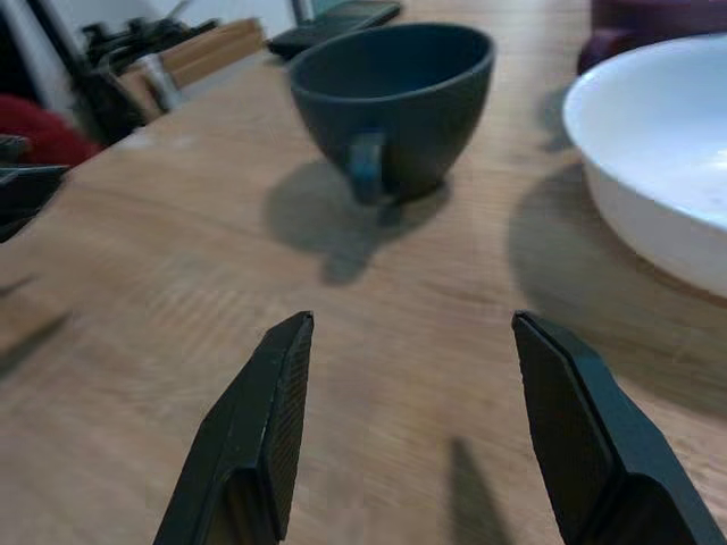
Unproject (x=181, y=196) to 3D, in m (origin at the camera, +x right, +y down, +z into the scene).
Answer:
(-0.097, -0.038, 0.252)

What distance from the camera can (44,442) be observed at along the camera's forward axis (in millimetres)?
149

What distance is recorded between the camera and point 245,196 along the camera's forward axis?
0.241m

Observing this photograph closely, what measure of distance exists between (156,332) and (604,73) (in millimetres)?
207

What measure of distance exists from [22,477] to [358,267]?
0.424ft

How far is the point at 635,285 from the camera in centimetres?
15.3

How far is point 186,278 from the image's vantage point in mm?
198

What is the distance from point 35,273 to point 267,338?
185mm

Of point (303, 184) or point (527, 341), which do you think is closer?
point (527, 341)

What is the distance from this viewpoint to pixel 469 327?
0.503ft

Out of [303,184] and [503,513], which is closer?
[503,513]

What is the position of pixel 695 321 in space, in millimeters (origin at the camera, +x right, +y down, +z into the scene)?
(105, 17, 139)

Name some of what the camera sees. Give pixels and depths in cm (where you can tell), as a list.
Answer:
- dark blue cup (391, 108): 17.0 cm
- white bowl (659, 172)

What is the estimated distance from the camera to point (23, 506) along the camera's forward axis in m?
0.133

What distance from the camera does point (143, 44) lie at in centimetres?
78.0

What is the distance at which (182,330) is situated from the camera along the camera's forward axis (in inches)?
6.95

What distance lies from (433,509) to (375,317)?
67 mm

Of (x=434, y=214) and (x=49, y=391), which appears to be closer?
(x=49, y=391)
